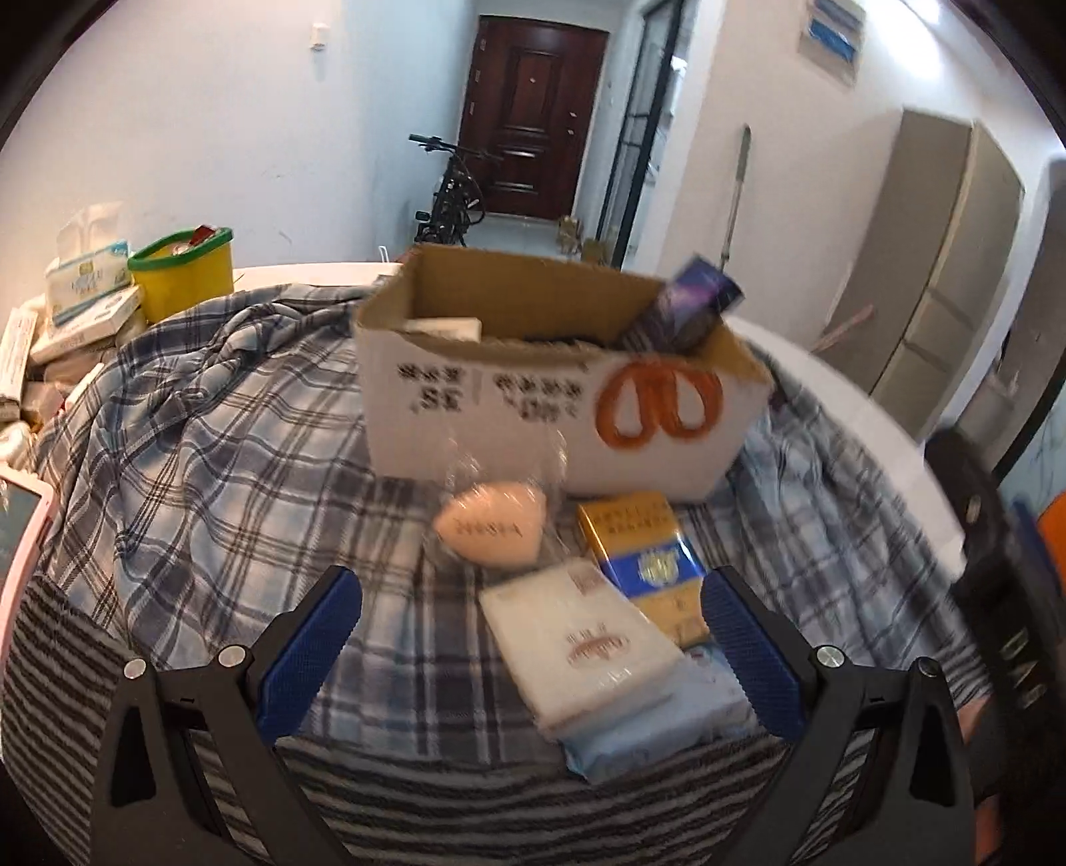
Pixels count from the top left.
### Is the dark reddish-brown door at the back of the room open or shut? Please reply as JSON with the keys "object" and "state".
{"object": "door", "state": "shut"}

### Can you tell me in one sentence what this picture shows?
A two-jawed gripper faces a cloth-covered table with an open cardboard box and several small packaged items, with a bicycle and a dark door in the room behind.

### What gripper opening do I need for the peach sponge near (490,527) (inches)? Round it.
Probably around 2 inches.

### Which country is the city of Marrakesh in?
Morocco

